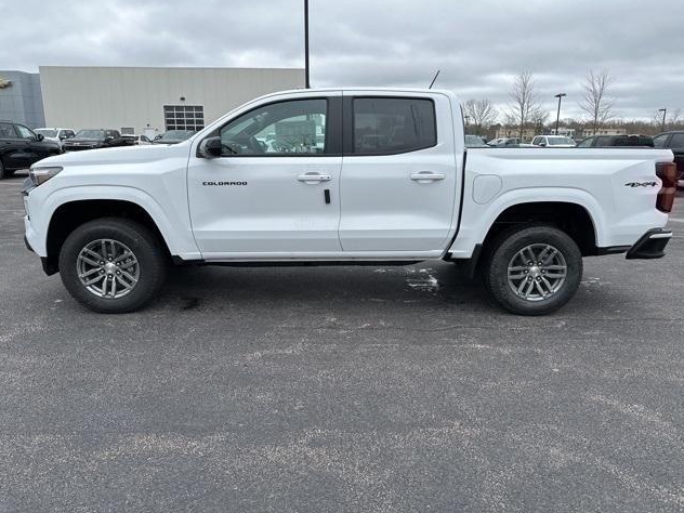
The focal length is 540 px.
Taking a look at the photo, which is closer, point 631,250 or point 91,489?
point 91,489

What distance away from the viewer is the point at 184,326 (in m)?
4.64

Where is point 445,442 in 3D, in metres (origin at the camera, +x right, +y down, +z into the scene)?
(0.57, 1.02, 2.94)

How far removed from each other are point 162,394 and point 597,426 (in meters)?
2.66

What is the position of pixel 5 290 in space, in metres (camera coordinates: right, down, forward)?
(-3.51, 0.36, 5.60)

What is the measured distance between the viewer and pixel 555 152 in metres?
4.70

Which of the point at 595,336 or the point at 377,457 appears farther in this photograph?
the point at 595,336

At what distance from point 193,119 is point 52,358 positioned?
48.0 metres

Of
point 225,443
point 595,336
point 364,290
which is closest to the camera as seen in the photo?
point 225,443

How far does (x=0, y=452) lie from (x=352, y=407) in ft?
6.30

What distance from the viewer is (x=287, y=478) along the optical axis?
263cm

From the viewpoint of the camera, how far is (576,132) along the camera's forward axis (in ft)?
177

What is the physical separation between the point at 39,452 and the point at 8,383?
99 cm

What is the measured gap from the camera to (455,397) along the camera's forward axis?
3430 millimetres

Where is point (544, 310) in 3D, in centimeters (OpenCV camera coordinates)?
(186, 49, 490)

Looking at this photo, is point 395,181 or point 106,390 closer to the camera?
point 106,390

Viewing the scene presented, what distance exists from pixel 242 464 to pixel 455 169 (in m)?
2.98

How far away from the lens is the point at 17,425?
3062mm

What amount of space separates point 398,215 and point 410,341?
1.10 meters

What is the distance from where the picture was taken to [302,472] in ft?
8.79

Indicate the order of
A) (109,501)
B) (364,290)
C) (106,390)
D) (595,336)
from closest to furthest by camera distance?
1. (109,501)
2. (106,390)
3. (595,336)
4. (364,290)

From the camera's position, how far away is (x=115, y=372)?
3.74 meters

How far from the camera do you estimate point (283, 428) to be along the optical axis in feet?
10.1
